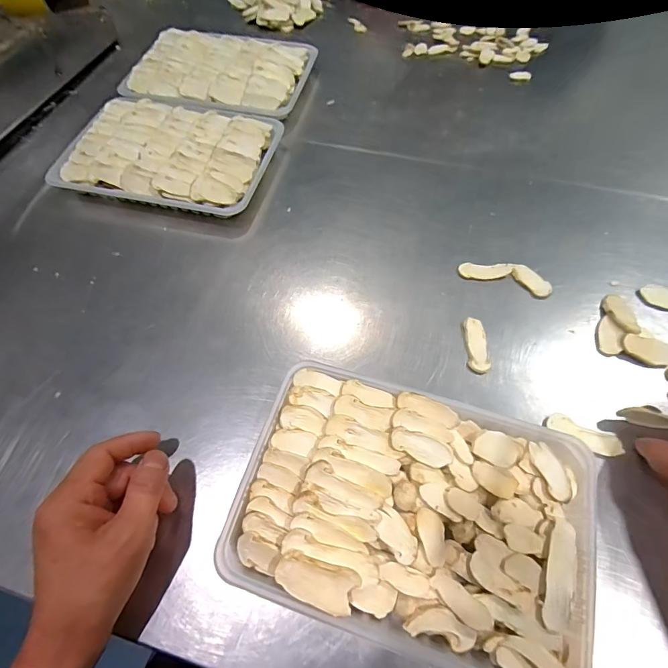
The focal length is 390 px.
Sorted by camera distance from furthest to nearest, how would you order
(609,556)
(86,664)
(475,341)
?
(475,341), (609,556), (86,664)

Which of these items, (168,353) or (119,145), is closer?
(168,353)

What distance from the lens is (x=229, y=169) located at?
423mm

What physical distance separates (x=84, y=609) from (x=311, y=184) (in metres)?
0.41

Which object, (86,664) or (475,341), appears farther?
(475,341)

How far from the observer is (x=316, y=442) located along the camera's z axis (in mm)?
283

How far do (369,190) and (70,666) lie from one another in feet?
1.53

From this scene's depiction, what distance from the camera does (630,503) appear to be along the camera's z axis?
286mm

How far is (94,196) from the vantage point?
0.45 meters

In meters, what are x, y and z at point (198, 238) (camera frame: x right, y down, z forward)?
(-0.145, -0.102, 0.417)

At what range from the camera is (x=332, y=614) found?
23.5 cm

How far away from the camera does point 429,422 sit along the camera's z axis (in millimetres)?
288

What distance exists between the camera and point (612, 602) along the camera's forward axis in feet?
0.85

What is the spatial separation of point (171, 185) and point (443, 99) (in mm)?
362

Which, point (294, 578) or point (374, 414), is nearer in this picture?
point (294, 578)

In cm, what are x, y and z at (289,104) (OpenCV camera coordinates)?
(-5.6, -28.9, 49.4)

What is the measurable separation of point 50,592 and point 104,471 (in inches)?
2.60

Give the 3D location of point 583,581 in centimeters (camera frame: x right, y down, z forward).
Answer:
(15.5, 15.4, 24.3)

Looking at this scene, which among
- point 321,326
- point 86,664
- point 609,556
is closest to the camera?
point 86,664

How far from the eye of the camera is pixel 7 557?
0.915 ft

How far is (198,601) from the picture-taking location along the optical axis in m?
0.26

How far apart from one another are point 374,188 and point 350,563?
0.38 m

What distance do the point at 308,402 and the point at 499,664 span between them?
196 mm
